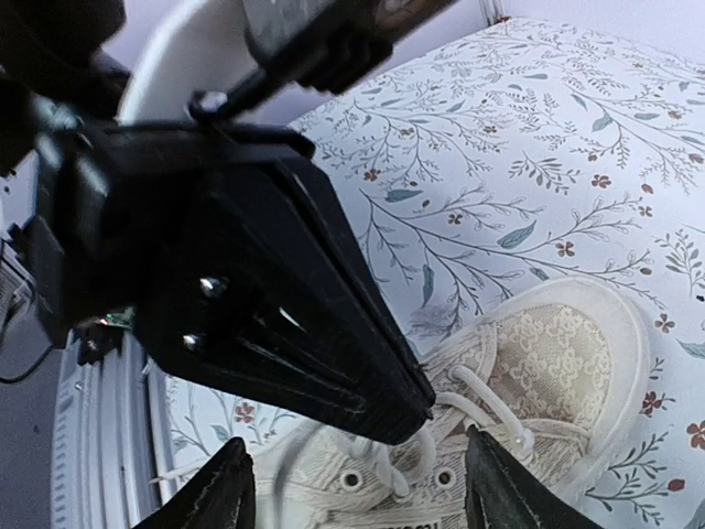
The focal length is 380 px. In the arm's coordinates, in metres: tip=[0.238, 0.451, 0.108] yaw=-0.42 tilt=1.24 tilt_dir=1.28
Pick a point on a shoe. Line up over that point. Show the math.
Shoe: at (546, 374)
Going straight down, the gripper lands at: (397, 477)
Error right in the image ≈ 0.064 m
Error up in the image ≈ 0.037 m
Image right, in the arm's axes = (cos(yaw), sin(yaw)) = (cos(-0.42), sin(-0.42)) = (0.913, -0.408)
Image up, in the arm's axes = (-sin(yaw), cos(yaw)) = (0.408, 0.913)
Move = error right · image right + error up · image up = 0.064 · (0.913, -0.408) + 0.037 · (0.408, 0.913) = (0.074, 0.008) m
Target = tip + move = (0.238, 0.451) + (0.074, 0.008) = (0.312, 0.459) m
Distance to move = √(0.074² + 0.008²) = 0.074 m
Lined up before moving (within 0.02 m)? 0.074 ≥ 0.02, so no
